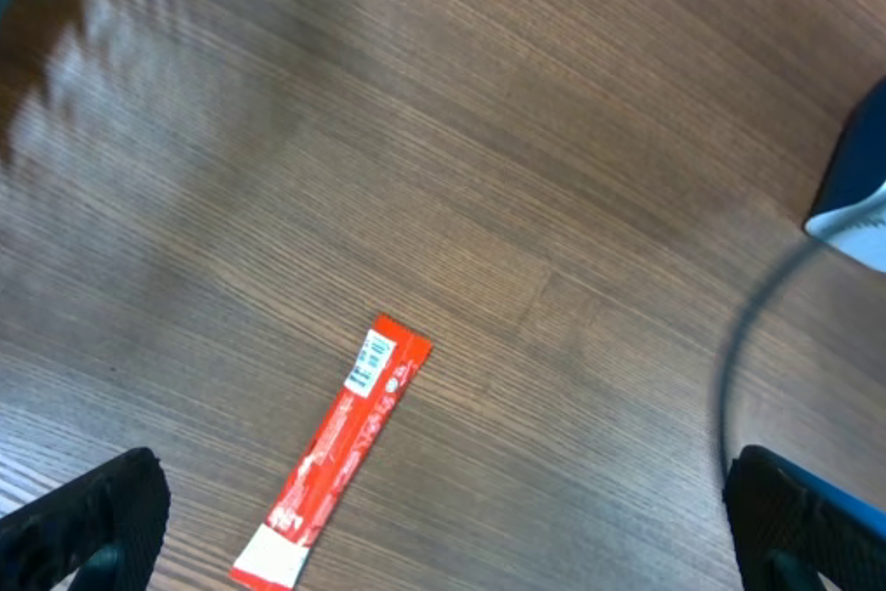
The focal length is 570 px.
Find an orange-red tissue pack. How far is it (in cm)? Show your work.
Location: (396, 349)
Edges: (309, 447), (353, 472)
Span in pixels = sqrt((353 - 309)^2 + (472 - 447)^2) = 51 px
Real span: about 2.7 cm
Depth = focal length * real span / span in pixels = 570 * 2.7 / 51 = 30.2 cm
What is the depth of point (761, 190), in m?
0.366
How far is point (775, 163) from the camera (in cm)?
36.8
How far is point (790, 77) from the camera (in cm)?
37.1
